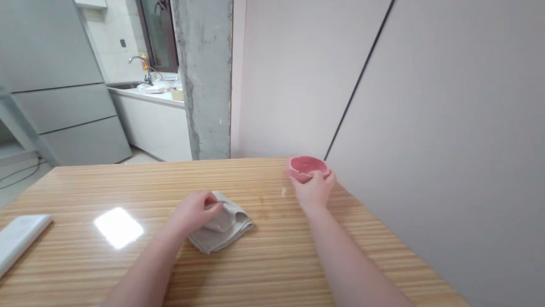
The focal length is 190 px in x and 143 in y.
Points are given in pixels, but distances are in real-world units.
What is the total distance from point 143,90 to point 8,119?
4.269 feet

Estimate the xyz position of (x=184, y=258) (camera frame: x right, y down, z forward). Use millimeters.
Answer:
(-157, 248, 341)

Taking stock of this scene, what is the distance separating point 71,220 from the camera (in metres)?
0.355

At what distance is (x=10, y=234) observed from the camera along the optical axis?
0.878 feet

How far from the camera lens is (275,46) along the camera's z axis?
0.585 m

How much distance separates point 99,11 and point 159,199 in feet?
8.344

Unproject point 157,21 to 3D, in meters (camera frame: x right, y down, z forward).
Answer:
(-1.014, -1.606, 1.375)

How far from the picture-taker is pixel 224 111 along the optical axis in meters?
0.709

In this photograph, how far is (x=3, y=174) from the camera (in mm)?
1157

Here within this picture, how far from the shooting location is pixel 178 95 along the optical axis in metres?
0.943

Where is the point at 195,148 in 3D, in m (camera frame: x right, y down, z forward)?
(-0.403, -0.028, 0.954)

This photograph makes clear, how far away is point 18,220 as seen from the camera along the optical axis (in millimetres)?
301

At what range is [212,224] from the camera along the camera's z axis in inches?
15.33

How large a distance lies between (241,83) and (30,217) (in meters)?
0.768

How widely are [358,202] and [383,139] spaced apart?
0.813 feet

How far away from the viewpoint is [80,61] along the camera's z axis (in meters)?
0.847
